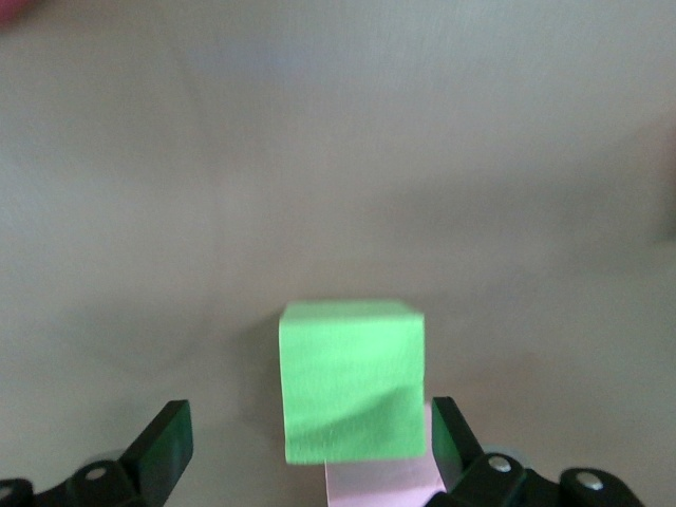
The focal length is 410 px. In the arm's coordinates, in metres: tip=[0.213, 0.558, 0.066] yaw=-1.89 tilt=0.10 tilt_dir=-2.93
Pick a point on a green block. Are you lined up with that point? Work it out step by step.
Green block: pixel (351, 354)
Where the gripper would land: (313, 401)
Offset right in the image ≈ 0.016 m
Offset up in the image ≈ 0.019 m
Image right, in the arm's axes = (cos(yaw), sin(yaw)) = (cos(-1.89), sin(-1.89)) = (-0.314, -0.949)
Image up, in the arm's axes = (-sin(yaw), cos(yaw)) = (0.949, -0.314)
Move = offset right × image right + offset up × image up = 0.016 × (-0.314, -0.949) + 0.019 × (0.949, -0.314) = (0.013, -0.021) m
Goal = tip + move = (0.213, 0.558) + (0.013, -0.021) = (0.226, 0.537) m
Distance to move = √(0.013² + (-0.021)²) = 0.025 m
Lined up (within 0.02 m)? 0.025 ≥ 0.02, so no
